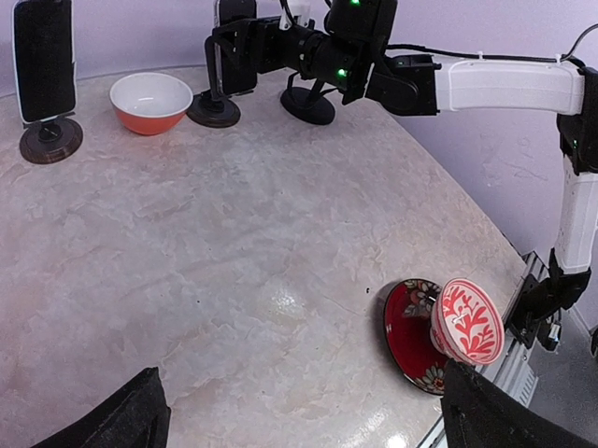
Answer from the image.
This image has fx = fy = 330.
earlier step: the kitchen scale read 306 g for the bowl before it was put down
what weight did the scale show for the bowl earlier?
the scale showed 306 g.
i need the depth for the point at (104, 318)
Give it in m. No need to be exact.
0.26 metres
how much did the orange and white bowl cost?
can't tell, a photo doesn't show what it cost.
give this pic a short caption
robot arm over a tabletop with dishes
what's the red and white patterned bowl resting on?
a red and black plate
